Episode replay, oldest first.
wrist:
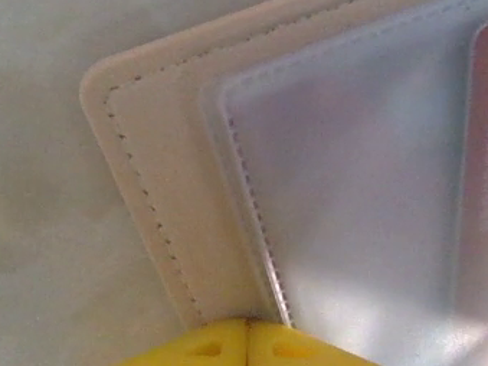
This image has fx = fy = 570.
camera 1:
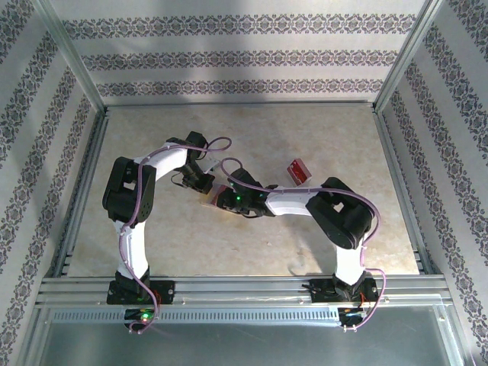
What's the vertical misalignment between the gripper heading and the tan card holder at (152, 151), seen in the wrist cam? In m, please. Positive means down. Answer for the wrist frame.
-0.036
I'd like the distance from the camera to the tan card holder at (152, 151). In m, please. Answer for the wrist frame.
0.080
